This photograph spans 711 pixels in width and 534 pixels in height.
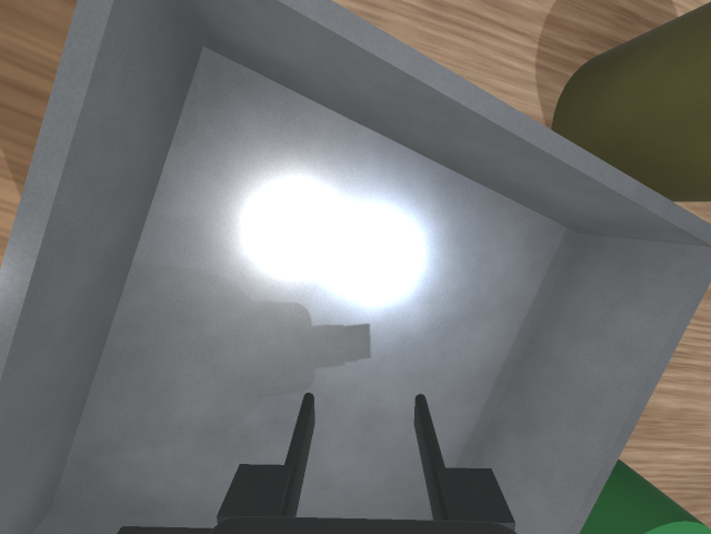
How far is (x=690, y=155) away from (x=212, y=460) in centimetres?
23.9

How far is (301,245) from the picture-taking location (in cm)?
15.3

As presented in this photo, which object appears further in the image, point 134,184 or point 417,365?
point 417,365

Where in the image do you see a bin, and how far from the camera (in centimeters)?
[321, 268], 15.6 centimeters

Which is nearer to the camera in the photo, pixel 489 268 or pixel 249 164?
pixel 249 164

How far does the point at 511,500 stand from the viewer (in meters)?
0.17

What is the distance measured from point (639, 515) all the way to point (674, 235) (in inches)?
6.26

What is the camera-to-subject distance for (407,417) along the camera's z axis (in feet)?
0.60

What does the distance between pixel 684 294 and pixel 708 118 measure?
0.209 ft

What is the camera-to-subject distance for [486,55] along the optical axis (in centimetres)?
15.7

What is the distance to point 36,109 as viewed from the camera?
0.412 feet

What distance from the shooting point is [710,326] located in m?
0.22

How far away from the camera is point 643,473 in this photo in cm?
23.5

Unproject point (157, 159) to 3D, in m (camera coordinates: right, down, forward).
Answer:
(-0.076, -0.041, 0.127)

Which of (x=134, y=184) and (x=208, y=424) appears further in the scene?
(x=208, y=424)

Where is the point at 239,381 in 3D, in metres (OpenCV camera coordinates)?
(-0.056, 0.055, 0.159)

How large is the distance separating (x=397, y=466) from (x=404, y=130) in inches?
6.94

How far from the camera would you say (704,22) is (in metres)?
0.11
